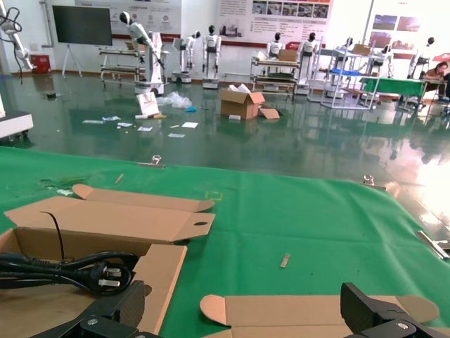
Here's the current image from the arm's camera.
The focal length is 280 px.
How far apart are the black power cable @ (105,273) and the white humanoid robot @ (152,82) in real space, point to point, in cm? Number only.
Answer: 536.7
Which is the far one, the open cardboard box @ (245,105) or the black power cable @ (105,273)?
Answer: open cardboard box
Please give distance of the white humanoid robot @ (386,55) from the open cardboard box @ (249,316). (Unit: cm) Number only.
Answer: 560.6
